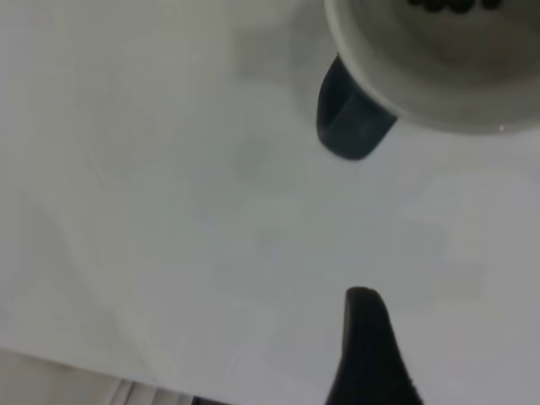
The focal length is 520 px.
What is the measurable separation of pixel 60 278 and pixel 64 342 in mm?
80

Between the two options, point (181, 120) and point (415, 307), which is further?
point (415, 307)

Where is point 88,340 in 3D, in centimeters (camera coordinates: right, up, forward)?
(-14.7, -10.4, 40.9)

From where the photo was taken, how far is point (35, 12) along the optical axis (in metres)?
0.240

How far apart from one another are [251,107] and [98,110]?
0.081 m

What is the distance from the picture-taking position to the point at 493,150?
0.246m

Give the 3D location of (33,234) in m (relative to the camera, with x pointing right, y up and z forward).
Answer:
(-0.157, -0.017, 0.338)

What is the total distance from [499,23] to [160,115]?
159 mm

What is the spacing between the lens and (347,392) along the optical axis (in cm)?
8.5

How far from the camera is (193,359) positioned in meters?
0.404

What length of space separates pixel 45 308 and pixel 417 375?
0.907ft

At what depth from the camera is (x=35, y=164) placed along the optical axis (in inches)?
11.80

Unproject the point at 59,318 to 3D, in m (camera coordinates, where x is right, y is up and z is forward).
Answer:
(-0.164, -0.084, 0.396)

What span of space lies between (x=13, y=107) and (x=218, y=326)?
194 millimetres

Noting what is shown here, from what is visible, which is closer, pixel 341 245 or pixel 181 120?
pixel 181 120

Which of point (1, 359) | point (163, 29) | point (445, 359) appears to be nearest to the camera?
point (163, 29)

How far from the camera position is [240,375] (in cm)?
40.8

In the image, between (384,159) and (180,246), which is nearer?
(384,159)

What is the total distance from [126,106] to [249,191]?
0.255ft

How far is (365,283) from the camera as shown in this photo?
0.318m

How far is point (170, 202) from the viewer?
0.302 m

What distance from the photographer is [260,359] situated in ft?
1.277

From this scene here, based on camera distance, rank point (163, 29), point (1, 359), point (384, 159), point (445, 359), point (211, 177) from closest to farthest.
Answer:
point (163, 29), point (384, 159), point (211, 177), point (445, 359), point (1, 359)
